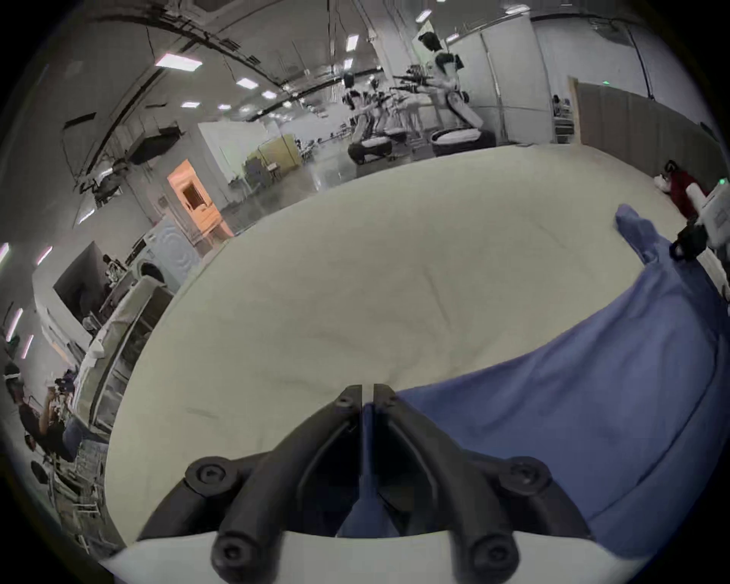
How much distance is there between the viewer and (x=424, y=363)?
19.1 cm

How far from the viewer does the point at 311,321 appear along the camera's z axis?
0.931 ft

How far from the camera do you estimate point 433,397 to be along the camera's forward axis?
0.471 feet

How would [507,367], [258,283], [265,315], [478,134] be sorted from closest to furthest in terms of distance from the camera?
1. [507,367]
2. [265,315]
3. [258,283]
4. [478,134]

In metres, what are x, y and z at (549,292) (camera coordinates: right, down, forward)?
(0.207, 0.000, 0.187)

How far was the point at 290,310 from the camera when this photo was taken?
31.8 centimetres

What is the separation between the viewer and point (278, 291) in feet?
1.207

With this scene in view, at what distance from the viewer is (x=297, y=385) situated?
0.217m

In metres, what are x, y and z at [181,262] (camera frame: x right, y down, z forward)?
(-2.012, -0.329, 1.788)

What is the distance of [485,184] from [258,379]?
1.918ft

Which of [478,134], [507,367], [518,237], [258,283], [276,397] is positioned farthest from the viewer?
[478,134]

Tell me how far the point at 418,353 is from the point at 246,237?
0.784 m

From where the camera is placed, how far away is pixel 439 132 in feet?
6.297

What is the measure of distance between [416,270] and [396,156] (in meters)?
3.209

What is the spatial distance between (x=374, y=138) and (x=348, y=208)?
10.603 ft

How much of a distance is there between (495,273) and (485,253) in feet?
0.148

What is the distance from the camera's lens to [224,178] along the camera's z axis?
4.852 metres

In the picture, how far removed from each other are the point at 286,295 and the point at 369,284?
150mm

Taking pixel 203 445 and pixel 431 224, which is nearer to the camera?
pixel 203 445

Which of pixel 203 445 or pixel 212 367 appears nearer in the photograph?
pixel 203 445

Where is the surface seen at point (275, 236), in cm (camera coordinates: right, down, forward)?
(-27.2, -17.0, 60.3)

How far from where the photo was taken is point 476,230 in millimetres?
307

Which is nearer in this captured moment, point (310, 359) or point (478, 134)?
point (310, 359)
